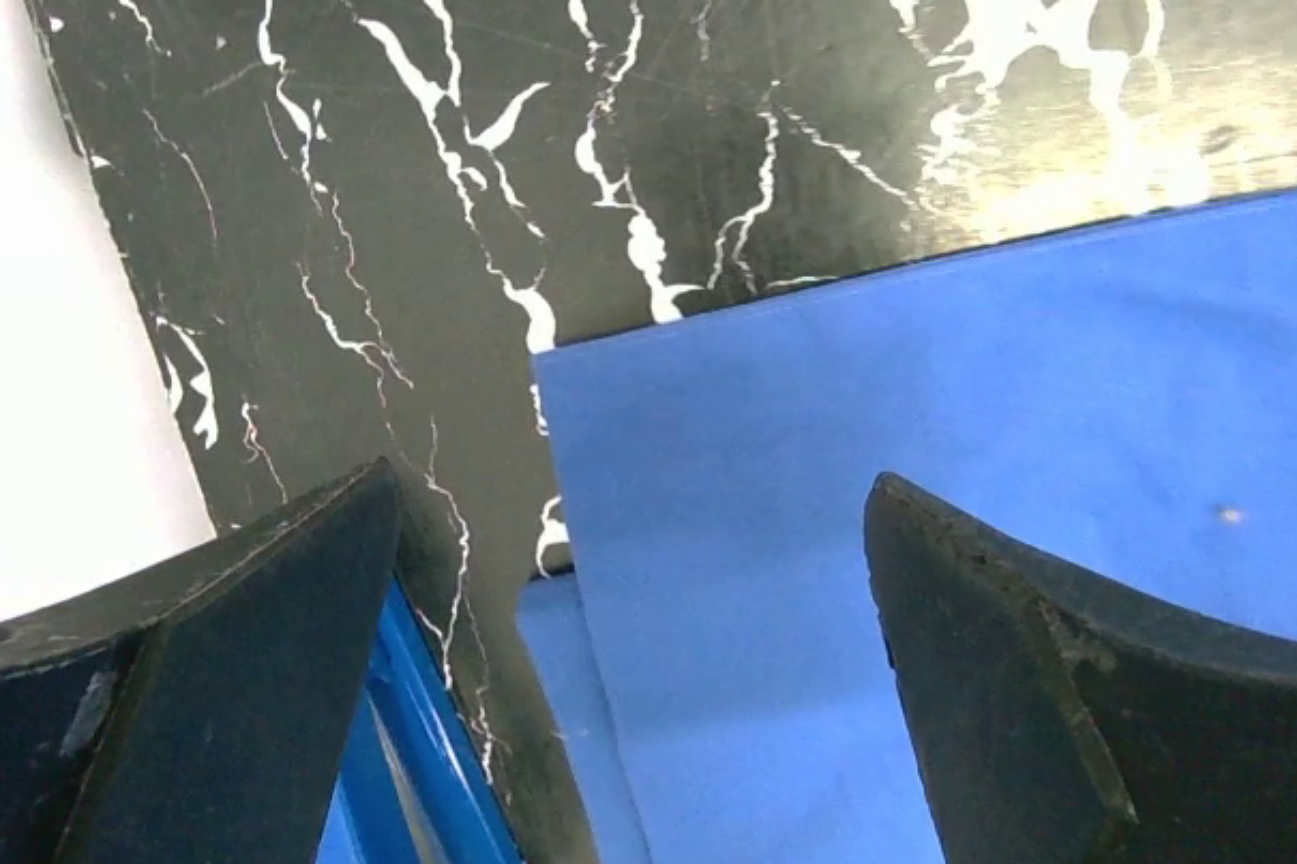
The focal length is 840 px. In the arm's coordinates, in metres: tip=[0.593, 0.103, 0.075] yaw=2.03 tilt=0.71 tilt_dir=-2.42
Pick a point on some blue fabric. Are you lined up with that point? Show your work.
Blue fabric: pixel (1115, 393)
Going straight down, the gripper lands at: (679, 417)
Gap right in the picture ≈ 0.095 m
Gap up in the picture ≈ 0.010 m
Picture right, in the arm's axes = (cos(yaw), sin(yaw)) = (cos(2.03), sin(2.03)) = (-0.443, 0.896)
Picture up, in the arm's axes = (-sin(yaw), cos(yaw)) = (-0.896, -0.443)
Move = gap right × picture right + gap up × picture up = 0.095 × (-0.443, 0.896) + 0.010 × (-0.896, -0.443) = (-0.051, 0.081) m
Goal = tip + move = (0.593, 0.103) + (-0.051, 0.081) = (0.542, 0.184) m
Distance to move = √((-0.051)² + 0.081²) = 0.096 m
Lined up (within 0.02 m)? 0.096 ≥ 0.02, so no
